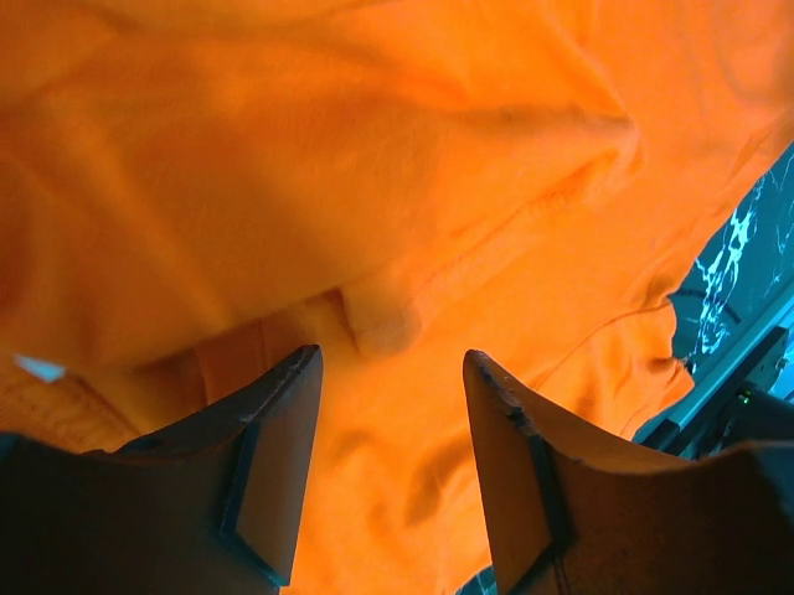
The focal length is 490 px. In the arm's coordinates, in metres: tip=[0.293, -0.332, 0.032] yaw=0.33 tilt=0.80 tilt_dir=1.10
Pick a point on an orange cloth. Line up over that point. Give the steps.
Orange cloth: pixel (403, 185)
Spot straight below the gripper: (368, 349)
Error right in the picture ≈ 0.005 m
Error up in the picture ≈ 0.053 m
Picture right, in the arm's axes = (cos(yaw), sin(yaw)) = (cos(0.33), sin(0.33)) = (0.946, 0.324)
Picture up, in the arm's axes = (-sin(yaw), cos(yaw)) = (-0.324, 0.946)
Move = error right × picture right + error up × picture up = 0.005 × (0.946, 0.324) + 0.053 × (-0.324, 0.946) = (-0.012, 0.052) m
New position = tip + move = (0.293, -0.332) + (-0.012, 0.052) = (0.281, -0.280) m
Distance to move = √((-0.012)² + 0.052²) = 0.053 m
Lined up before the move (within 0.02 m)? 0.053 ≥ 0.02, so no
